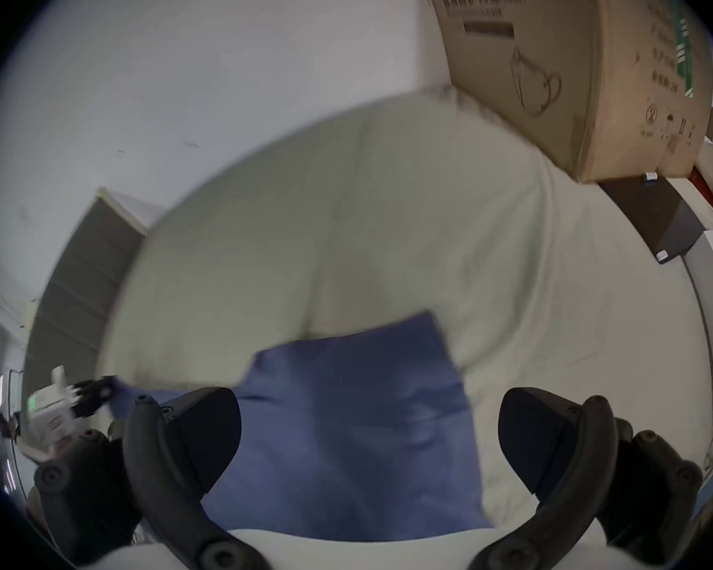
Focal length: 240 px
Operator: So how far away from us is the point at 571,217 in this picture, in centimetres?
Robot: Maybe 20.8 cm.
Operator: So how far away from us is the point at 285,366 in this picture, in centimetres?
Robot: Maybe 24.7 cm.
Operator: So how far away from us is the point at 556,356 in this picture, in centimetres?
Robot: Maybe 15.7 cm.
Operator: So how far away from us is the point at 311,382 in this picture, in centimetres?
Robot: Maybe 22.7 cm.
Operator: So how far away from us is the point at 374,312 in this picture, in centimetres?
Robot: Maybe 24.3 cm.
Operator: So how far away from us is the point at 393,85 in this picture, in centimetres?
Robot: Maybe 56.5 cm.
